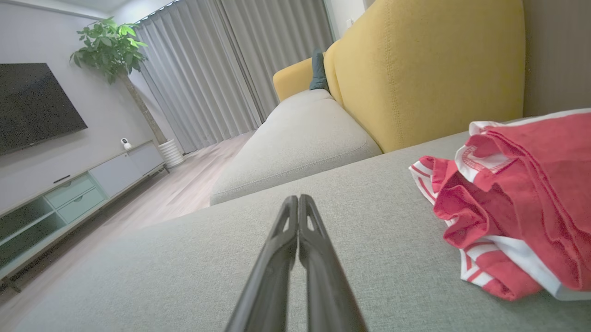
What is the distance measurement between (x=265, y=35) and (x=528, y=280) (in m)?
3.90

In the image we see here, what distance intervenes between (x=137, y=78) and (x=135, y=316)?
4.16m

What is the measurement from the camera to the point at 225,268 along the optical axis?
0.29 metres

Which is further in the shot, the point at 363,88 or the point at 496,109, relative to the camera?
the point at 363,88

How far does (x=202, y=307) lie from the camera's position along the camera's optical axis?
0.25 m

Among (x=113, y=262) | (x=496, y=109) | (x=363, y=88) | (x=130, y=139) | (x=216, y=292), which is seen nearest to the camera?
(x=216, y=292)

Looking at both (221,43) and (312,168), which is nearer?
(312,168)

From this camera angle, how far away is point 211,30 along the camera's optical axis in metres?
3.26

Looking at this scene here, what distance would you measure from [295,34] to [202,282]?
3760 millimetres

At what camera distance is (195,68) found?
3.49m

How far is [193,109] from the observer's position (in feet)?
12.35

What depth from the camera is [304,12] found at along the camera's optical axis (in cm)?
313.5

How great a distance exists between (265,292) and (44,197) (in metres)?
2.55

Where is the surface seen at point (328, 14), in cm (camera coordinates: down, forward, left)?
(-232.4, 306.6, -43.6)

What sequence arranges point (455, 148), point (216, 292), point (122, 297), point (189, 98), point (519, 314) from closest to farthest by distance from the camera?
point (519, 314), point (216, 292), point (122, 297), point (455, 148), point (189, 98)

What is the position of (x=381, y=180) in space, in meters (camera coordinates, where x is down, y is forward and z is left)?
(-0.007, 0.343, -0.129)

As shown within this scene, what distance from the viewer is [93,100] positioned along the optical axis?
2602mm

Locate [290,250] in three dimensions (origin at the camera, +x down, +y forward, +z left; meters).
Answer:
(0.023, 0.077, 0.002)

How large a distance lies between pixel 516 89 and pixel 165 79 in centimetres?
427.0

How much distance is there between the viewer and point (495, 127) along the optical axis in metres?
0.19

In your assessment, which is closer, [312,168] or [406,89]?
[406,89]

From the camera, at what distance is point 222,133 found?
3.93 meters

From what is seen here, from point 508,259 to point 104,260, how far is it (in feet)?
2.13
